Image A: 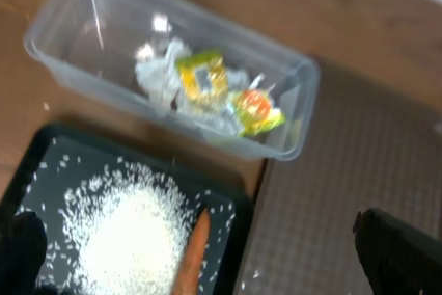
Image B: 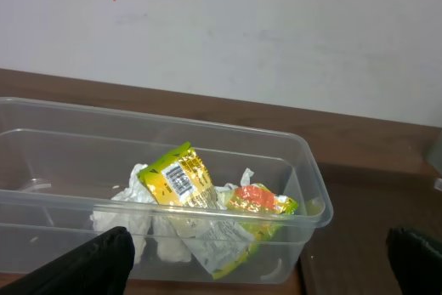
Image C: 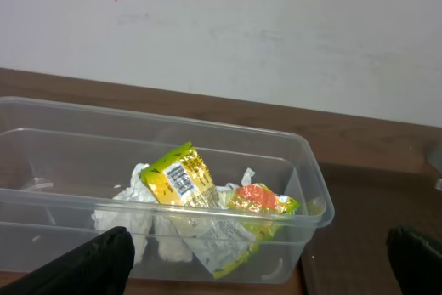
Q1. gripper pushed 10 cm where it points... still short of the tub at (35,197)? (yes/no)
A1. no

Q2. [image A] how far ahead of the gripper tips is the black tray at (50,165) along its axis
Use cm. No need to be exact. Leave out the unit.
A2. 26

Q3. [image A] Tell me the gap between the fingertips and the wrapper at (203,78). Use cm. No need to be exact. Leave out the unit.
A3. 31

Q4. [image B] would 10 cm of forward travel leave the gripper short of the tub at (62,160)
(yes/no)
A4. yes

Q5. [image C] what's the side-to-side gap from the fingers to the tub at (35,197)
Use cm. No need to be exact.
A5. 14 left

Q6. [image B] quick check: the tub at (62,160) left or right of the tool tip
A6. left

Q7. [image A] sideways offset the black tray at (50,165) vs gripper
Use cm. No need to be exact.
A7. 18 left

